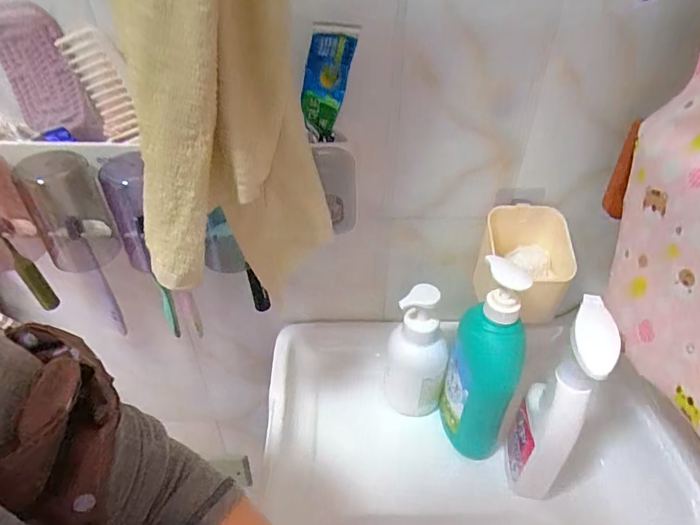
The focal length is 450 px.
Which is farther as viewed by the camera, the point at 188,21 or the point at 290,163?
the point at 290,163

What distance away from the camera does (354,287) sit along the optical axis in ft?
2.226

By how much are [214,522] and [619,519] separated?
1.521 feet

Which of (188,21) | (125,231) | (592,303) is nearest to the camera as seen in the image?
(188,21)

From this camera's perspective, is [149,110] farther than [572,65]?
No

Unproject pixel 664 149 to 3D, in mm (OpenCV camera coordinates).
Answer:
(275, -99, 398)

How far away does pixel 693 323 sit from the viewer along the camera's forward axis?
36.4 cm

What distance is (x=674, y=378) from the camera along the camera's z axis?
38.1cm

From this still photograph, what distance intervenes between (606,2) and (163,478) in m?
0.517

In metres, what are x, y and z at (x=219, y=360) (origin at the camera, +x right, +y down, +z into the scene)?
(-0.225, 0.169, 0.786)

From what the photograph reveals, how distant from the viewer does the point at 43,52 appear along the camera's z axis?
1.497 ft

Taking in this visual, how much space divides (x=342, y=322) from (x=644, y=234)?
41.9 centimetres

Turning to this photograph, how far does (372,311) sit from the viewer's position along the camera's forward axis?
70.1 cm

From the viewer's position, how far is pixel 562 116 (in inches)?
22.90

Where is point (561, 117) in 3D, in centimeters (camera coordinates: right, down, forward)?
(27.1, -18.6, 58.3)

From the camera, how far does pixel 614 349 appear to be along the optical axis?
39.4 cm

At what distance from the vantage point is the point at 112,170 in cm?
47.8

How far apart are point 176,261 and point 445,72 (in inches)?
11.50

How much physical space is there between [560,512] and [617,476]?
0.080 m

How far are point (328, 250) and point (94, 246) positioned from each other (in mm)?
283

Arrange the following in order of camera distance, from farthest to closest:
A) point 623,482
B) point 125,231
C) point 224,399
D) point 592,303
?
point 224,399
point 623,482
point 125,231
point 592,303

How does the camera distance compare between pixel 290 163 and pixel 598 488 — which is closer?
pixel 290 163

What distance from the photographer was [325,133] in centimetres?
50.3
